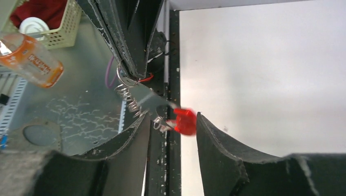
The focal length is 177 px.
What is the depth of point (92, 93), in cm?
52.2
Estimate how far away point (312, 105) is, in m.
0.45
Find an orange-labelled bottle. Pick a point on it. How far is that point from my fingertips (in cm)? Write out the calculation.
Where the fingertips would meet: pixel (172, 117), depth ≈ 14.9 cm
Orange-labelled bottle: pixel (30, 55), depth ≈ 45.1 cm
Forward = object depth − fingertip depth = 45.1 − 14.9 = 30.2 cm
Right of the fingertips ≈ -37.2 cm
Down from the fingertips ≈ -12.7 cm
Distance = √(forward² + right² + down²) = √(30.2² + (-37.2)² + (-12.7)²) = 49.6 cm
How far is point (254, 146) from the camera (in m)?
0.42
